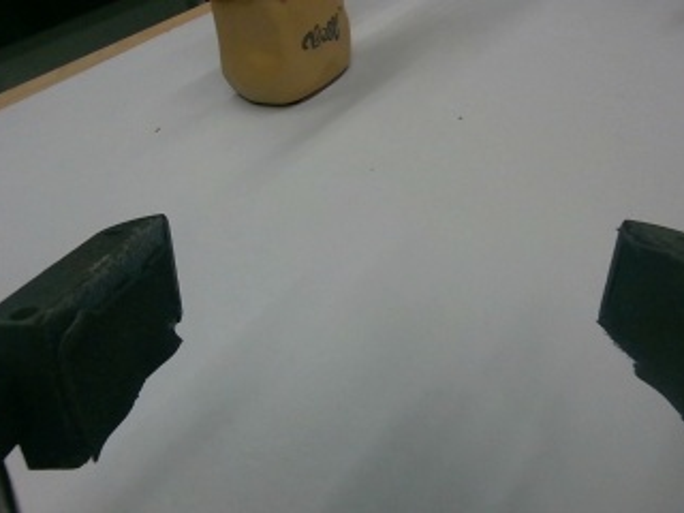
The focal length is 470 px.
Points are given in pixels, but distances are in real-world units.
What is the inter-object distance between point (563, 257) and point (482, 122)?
100 mm

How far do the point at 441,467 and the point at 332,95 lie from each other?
0.746 ft

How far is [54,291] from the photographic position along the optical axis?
70 millimetres

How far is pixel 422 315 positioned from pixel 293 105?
176mm

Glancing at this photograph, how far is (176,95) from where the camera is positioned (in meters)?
0.320

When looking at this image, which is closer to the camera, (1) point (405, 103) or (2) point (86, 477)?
(2) point (86, 477)

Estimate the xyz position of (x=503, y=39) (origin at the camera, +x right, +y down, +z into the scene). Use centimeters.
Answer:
(10.9, -14.6, 30.8)

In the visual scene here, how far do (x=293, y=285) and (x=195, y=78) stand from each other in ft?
0.739

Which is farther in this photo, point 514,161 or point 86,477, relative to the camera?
point 514,161

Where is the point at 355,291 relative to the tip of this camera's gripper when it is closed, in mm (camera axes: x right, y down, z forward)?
(-8, 11, 64)

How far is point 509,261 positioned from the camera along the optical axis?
0.174 meters

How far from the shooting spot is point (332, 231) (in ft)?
0.658

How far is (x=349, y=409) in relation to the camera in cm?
14.3

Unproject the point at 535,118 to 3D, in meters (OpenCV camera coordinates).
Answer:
(0.101, -0.072, 0.237)

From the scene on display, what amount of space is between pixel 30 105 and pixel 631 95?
396 millimetres

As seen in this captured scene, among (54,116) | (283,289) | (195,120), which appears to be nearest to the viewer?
(283,289)

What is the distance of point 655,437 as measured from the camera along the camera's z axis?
123mm

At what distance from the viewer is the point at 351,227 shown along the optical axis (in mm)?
200

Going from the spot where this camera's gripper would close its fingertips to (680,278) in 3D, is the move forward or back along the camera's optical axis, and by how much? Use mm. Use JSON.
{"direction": "back", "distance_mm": 42}

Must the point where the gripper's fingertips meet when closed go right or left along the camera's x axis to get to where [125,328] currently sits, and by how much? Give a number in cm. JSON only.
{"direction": "left", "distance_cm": 5.0}

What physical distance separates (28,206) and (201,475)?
19.3 centimetres

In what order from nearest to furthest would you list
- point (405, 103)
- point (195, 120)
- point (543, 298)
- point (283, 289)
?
1. point (543, 298)
2. point (283, 289)
3. point (405, 103)
4. point (195, 120)

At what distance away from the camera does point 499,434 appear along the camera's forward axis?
5.14 inches

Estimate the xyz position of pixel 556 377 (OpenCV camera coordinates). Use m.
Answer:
(0.066, 0.037, 0.139)

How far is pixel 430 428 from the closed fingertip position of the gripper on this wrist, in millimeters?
55

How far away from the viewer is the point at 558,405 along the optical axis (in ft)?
0.438
